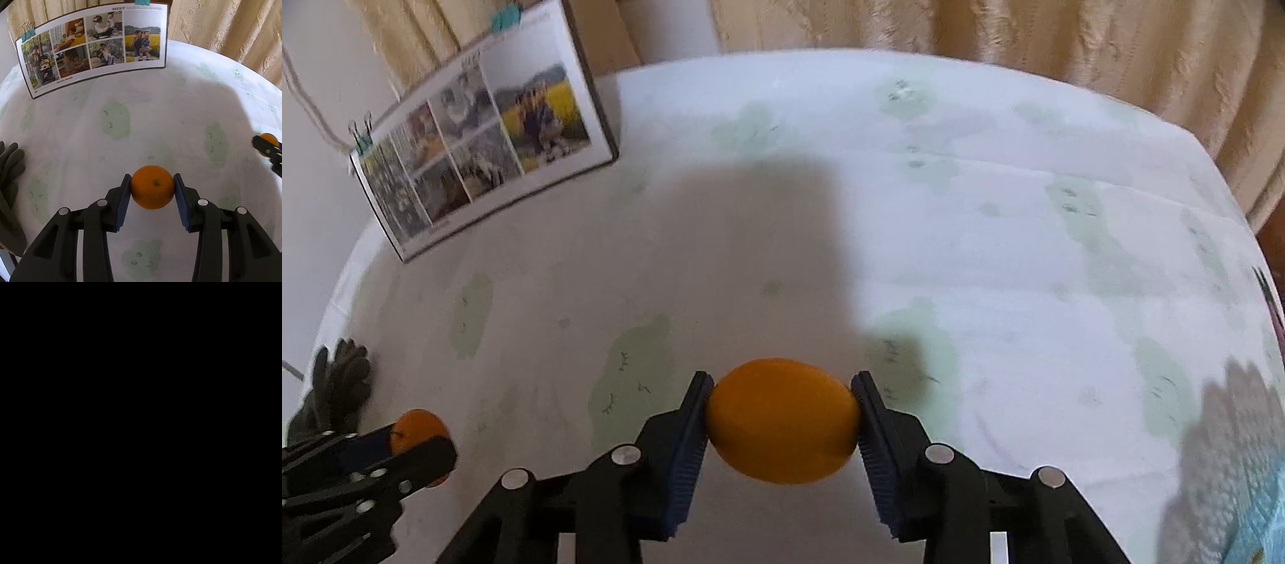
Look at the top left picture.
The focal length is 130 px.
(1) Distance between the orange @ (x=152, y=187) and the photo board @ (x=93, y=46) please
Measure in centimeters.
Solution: around 23.7 centimeters
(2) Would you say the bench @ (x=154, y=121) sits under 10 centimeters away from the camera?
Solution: nope
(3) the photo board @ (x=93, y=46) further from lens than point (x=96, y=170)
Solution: yep
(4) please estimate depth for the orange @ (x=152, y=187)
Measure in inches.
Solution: around 3.8 inches
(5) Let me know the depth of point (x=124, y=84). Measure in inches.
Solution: around 8.6 inches
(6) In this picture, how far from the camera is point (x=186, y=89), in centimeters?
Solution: around 22.0 centimeters
